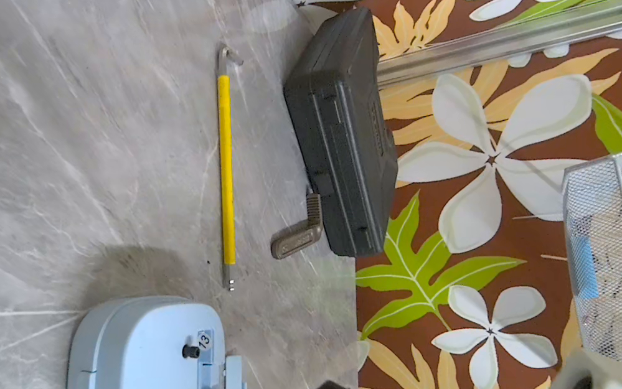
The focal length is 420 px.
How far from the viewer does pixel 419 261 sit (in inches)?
28.39

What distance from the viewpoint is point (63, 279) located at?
182 millimetres

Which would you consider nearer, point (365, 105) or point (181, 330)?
point (181, 330)

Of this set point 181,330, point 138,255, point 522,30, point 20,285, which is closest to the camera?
point 20,285

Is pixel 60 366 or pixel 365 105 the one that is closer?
pixel 60 366

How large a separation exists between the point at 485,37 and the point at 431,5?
0.128 meters

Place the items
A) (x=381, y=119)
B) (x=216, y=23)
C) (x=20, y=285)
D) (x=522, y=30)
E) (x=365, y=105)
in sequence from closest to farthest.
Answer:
(x=20, y=285) < (x=216, y=23) < (x=365, y=105) < (x=381, y=119) < (x=522, y=30)

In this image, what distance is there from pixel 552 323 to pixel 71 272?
2.118ft

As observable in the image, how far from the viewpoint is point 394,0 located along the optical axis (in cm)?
61.1

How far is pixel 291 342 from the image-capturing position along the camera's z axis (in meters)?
0.435

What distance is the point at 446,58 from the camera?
2.447 feet

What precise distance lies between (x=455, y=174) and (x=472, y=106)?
10.0 centimetres

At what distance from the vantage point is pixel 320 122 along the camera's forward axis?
46.8 centimetres

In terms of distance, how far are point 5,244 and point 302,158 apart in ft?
1.224

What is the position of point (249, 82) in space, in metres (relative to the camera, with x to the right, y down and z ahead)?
(-0.060, -0.095, 0.397)

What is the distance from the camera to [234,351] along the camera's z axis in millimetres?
327

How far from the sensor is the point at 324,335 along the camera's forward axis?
1.754ft

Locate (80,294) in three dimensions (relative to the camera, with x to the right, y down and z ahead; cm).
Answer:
(-11.8, 4.8, 19.1)

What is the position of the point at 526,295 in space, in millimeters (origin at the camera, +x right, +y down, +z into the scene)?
(286, 137, 665)

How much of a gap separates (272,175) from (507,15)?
1.448 ft

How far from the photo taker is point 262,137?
41.2 cm

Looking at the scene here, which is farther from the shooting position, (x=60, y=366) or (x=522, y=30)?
(x=522, y=30)

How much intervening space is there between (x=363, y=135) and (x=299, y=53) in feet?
0.389
